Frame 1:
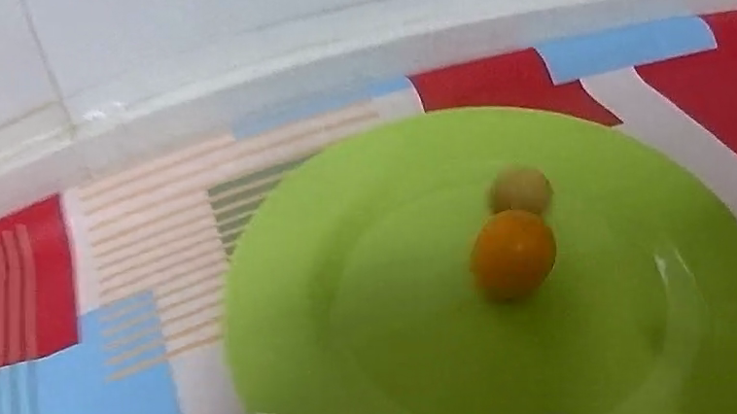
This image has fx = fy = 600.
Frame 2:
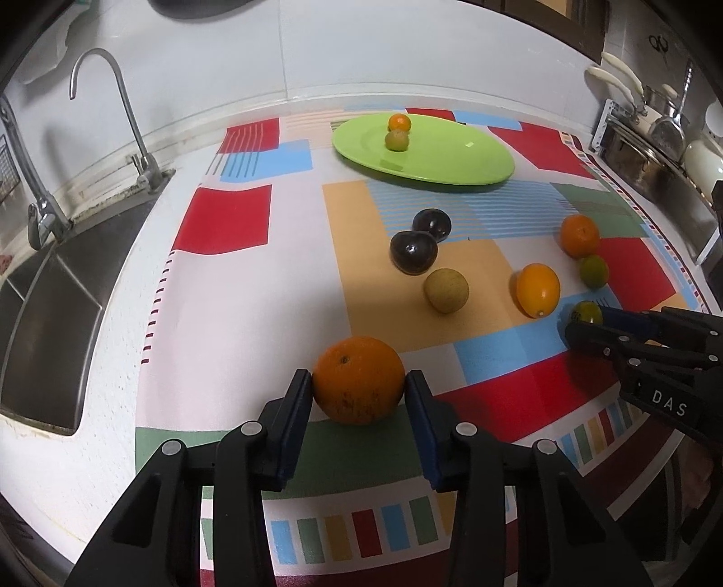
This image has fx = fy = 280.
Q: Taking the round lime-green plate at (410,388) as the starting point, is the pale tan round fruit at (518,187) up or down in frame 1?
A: up
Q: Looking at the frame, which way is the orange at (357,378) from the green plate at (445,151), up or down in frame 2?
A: down
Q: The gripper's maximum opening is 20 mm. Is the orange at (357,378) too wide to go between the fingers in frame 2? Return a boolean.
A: true
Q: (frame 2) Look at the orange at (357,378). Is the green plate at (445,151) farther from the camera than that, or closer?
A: farther
